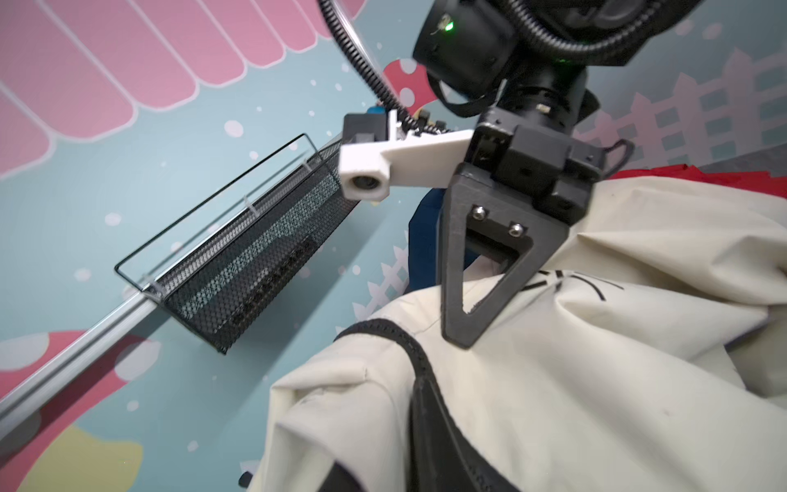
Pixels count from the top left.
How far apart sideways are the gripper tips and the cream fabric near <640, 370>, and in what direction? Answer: 0.093 m right
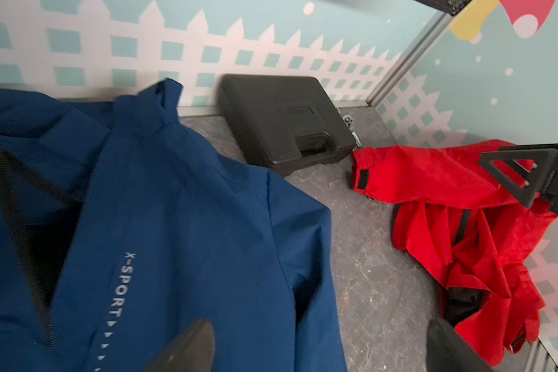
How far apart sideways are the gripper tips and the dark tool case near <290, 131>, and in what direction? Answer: 0.048 m left
